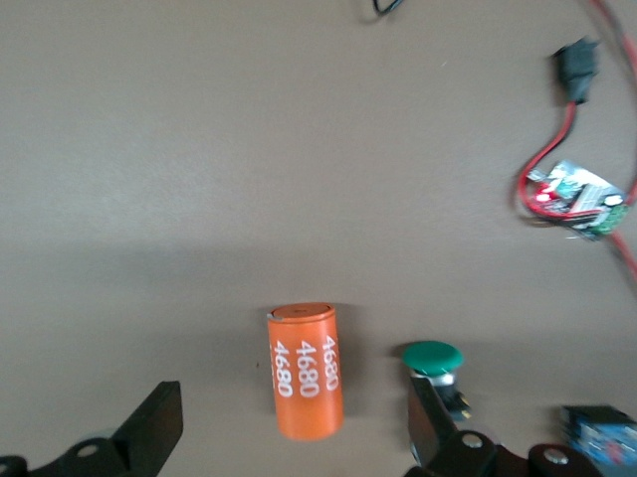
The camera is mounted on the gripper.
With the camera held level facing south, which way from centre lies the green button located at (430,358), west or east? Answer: West.
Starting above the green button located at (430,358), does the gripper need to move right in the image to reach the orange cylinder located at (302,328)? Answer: No.
